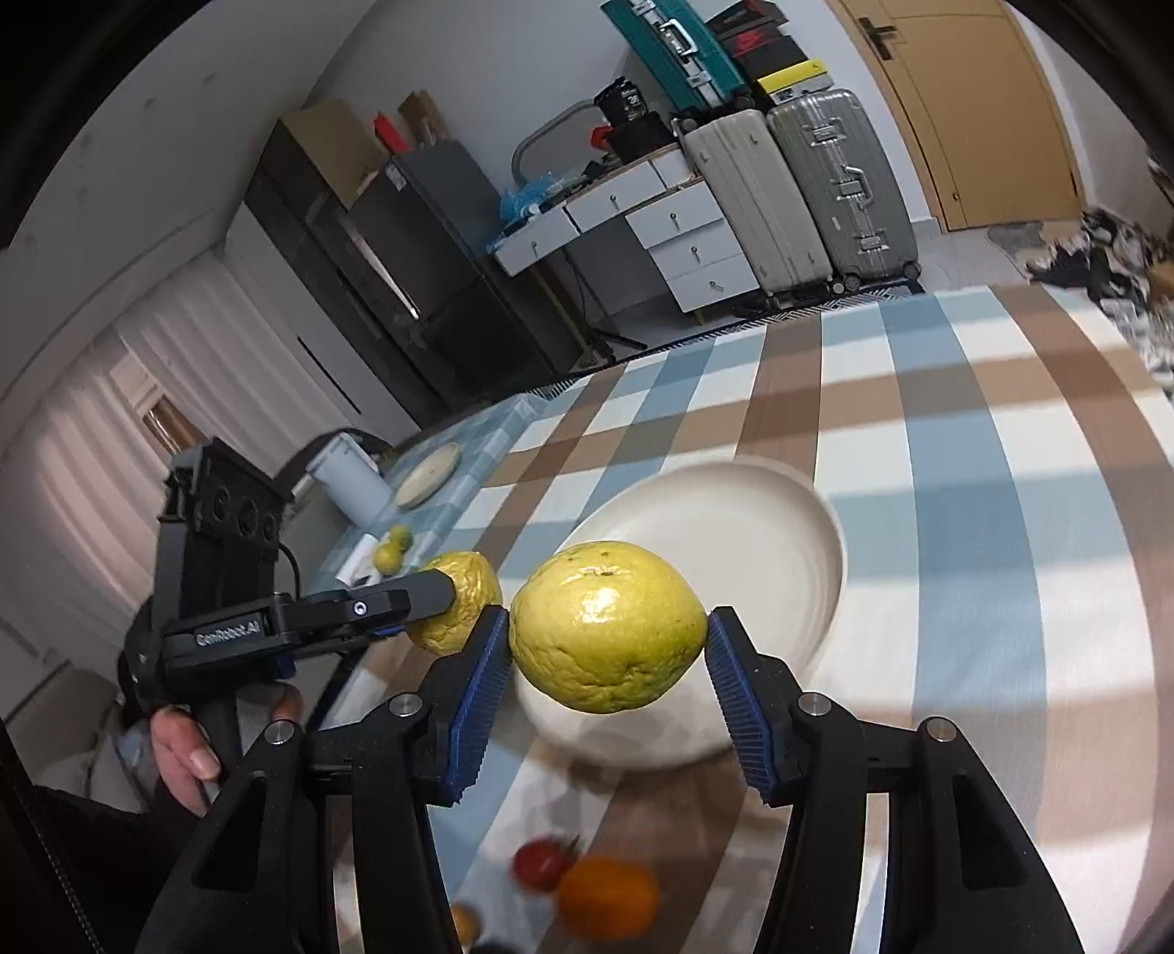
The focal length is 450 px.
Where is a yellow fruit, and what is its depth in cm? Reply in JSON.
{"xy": [607, 628], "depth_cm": 10.1}
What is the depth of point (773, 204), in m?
1.240
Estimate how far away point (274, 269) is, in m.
2.166
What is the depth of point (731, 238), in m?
1.415
